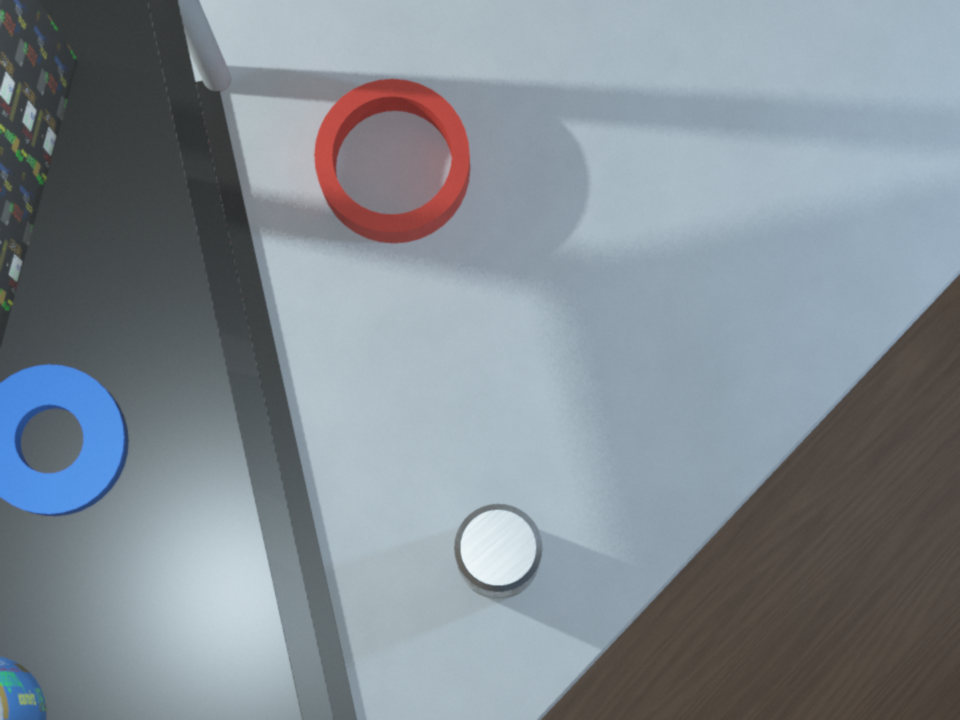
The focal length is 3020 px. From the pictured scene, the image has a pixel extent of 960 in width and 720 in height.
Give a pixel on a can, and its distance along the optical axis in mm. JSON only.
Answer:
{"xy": [498, 551], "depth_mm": 1806}

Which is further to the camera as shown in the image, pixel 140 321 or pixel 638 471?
pixel 638 471

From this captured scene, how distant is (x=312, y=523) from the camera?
193.7 centimetres

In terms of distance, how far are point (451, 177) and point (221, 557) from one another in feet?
1.844

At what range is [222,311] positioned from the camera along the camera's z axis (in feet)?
5.533

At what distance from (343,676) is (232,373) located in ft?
1.036

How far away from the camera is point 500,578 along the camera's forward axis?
1804 mm

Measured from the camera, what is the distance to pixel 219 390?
1.416 meters

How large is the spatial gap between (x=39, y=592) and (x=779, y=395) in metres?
0.680

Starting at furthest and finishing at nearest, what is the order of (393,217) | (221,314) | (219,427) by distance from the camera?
(393,217), (221,314), (219,427)

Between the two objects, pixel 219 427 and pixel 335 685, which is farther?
pixel 335 685

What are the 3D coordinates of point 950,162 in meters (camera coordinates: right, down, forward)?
(0.306, -0.129, 1.967)

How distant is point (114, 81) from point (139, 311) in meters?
0.111

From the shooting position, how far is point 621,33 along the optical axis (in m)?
1.978

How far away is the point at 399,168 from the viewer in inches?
77.50

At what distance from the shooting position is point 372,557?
76.38 inches

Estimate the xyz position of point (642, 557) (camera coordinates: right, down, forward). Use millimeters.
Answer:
(104, 127, 1939)

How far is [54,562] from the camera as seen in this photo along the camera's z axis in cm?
140.7
